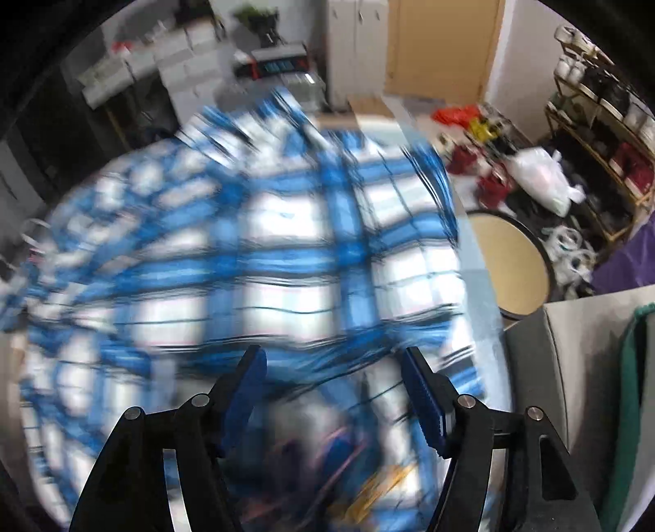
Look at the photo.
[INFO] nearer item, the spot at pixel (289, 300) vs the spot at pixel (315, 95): the spot at pixel (289, 300)
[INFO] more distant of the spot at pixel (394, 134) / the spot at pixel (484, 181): the spot at pixel (484, 181)
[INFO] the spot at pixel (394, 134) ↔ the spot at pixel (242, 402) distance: 33 cm
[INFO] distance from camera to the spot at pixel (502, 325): 16 cm
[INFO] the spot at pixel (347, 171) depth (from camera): 21 cm
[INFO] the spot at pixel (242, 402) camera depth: 8 cm
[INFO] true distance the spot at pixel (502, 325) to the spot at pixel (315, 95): 103 cm
